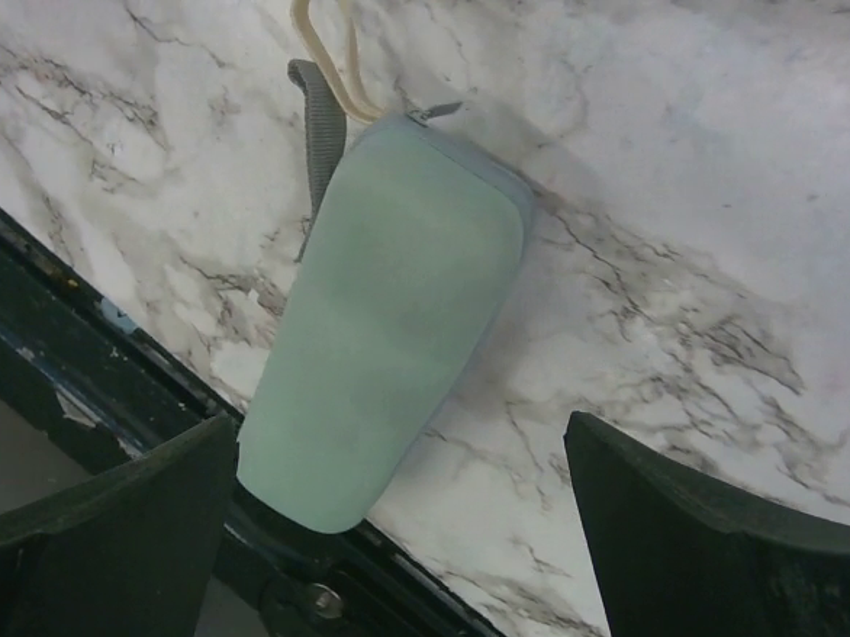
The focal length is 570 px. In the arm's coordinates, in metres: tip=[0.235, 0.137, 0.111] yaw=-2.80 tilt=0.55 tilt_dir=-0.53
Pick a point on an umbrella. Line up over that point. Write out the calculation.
Umbrella: at (382, 319)
Going straight down, the gripper lands at: (463, 343)
Error right in the picture ≈ -0.027 m
Error up in the picture ≈ 0.007 m
Picture right, in the arm's axes = (cos(yaw), sin(yaw)) = (cos(-2.80), sin(-2.80)) = (-0.942, -0.335)
Picture up, in the arm's axes = (-sin(yaw), cos(yaw)) = (0.335, -0.942)
Move = error right · picture right + error up · picture up = -0.027 · (-0.942, -0.335) + 0.007 · (0.335, -0.942) = (0.028, 0.002) m
Goal = tip + move = (0.235, 0.137) + (0.028, 0.002) = (0.263, 0.139) m
Distance to move = √(0.028² + 0.002²) = 0.028 m
Lined up to begin with (within 0.02 m)? 0.028 ≥ 0.02, so no
